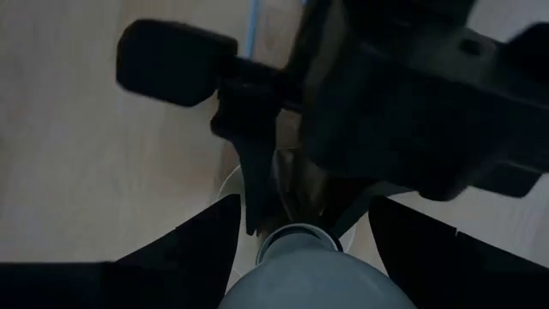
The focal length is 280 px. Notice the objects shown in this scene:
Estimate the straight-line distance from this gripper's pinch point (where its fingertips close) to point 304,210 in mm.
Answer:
55

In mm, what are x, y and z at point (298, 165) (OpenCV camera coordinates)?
(15, 6, 179)

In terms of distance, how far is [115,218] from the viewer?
0.203 meters

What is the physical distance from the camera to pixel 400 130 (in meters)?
0.069

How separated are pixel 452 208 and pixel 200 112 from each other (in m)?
0.208

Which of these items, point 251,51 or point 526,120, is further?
point 251,51

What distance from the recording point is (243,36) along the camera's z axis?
0.639 feet

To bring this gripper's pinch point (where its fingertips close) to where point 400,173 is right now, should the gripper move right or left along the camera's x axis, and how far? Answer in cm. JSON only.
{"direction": "right", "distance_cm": 2.3}

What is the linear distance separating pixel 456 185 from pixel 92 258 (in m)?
0.234

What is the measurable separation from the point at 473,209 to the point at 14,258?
0.343 metres

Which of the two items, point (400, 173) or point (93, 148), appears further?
point (93, 148)

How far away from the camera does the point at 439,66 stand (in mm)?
60

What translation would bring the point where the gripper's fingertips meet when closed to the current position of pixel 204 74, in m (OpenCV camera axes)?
(-0.040, -0.052, 0.005)

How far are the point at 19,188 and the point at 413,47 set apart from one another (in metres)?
0.251

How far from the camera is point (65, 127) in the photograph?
190mm

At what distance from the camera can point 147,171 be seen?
20.2 cm

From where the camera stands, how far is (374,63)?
6.0cm

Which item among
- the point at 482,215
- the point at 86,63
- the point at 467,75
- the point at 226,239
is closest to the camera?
the point at 467,75

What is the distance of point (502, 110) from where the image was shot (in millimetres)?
61

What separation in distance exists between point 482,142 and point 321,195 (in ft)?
0.337

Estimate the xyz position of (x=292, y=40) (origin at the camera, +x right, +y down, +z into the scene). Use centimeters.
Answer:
(1.2, -8.2, 19.7)

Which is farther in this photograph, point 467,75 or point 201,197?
point 201,197

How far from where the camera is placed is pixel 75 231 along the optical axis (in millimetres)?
201

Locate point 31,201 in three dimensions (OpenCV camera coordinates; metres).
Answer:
(-0.173, 0.032, 0.195)

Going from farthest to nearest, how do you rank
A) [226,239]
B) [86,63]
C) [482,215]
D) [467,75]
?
1. [482,215]
2. [86,63]
3. [226,239]
4. [467,75]

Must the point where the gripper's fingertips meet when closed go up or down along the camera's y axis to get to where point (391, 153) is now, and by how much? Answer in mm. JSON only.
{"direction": "up", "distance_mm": 19}

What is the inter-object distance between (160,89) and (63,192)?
0.143 metres
